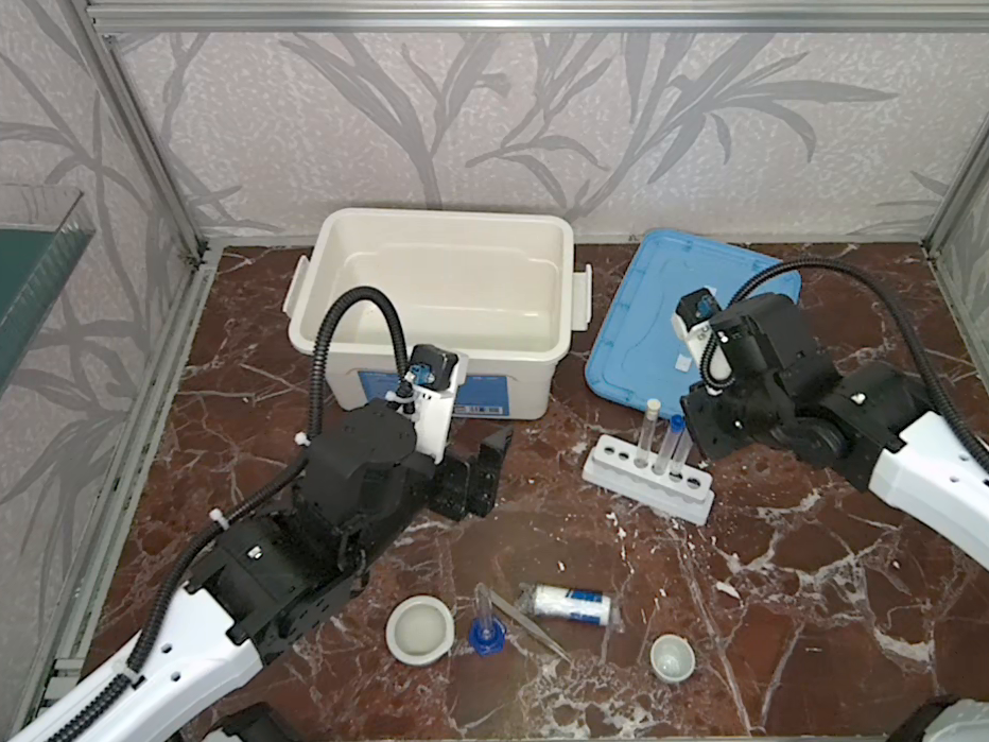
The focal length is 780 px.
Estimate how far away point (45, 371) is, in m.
0.93
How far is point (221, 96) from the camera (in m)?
1.08
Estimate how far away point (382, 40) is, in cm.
102.6
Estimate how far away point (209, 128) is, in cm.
112.4
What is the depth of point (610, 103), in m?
1.10
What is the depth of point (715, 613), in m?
0.88
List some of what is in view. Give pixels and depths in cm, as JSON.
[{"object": "large white ceramic dish", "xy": [420, 630], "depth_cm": 85.2}, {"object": "blue base small flask", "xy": [487, 636], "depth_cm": 85.9}, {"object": "small white ceramic crucible", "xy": [673, 656], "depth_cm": 83.8}]
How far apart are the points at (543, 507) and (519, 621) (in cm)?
14.2
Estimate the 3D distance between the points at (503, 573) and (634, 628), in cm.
15.9
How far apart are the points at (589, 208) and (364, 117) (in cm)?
37.5
